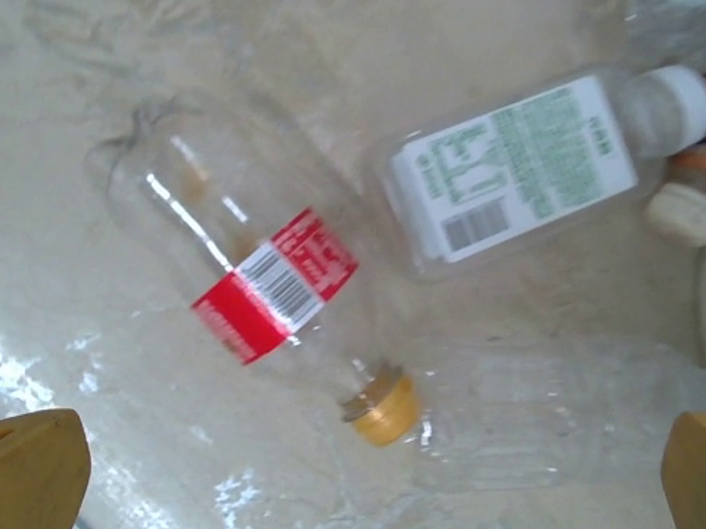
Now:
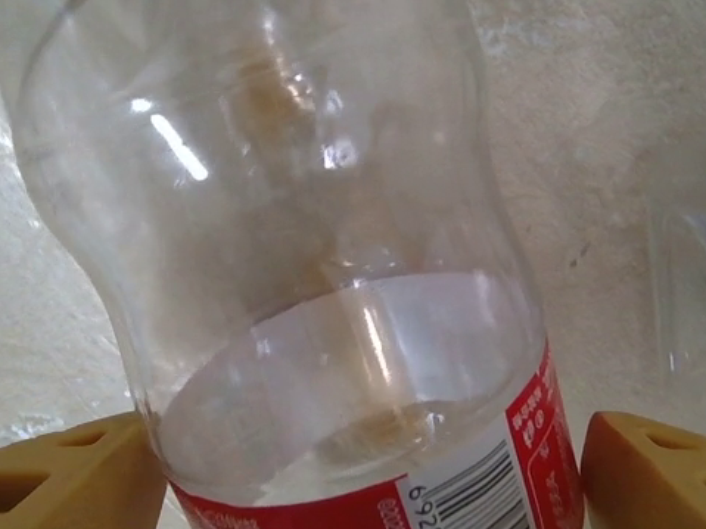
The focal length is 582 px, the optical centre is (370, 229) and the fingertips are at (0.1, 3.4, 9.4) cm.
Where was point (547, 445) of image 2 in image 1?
[302, 250]
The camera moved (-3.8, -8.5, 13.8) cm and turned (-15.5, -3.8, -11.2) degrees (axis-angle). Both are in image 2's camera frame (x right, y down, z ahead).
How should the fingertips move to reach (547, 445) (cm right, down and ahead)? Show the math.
Same point in image 1: (302, 250)
Lens distortion: small
With the camera's turn undone = (302, 250) rotated by (15.5, 3.8, 11.2) degrees = (352, 81)
Shift in y = 81 − 445 = -364 px
Pixels from centre = 81 − 229 = -148 px
Depth = (focal length × move down − pixels from centre × move ahead) / shift = (582 × (-8.5) − (-148) × 13.8) / (-364) = (-4947 − (-2042.4)) / (-364) = -2904.6 / (-364) = 8.0 cm
Right of the camera = (x − centre x) × depth / focal length = (547 − 370) × 8.0 / 582 = 2.4 cm
Down from the camera = (y − centre y) × depth / focal length = (445 − 229) × 8.0 / 582 = 3.0 cm
Offset = (right, down, depth) − fingertips = (2.4, 3.0, 8.0) − (0.1, 3.4, 9.4) = (2.3, -0.4, -1.4) cm
Would the fingertips close on that exact spot? maybe
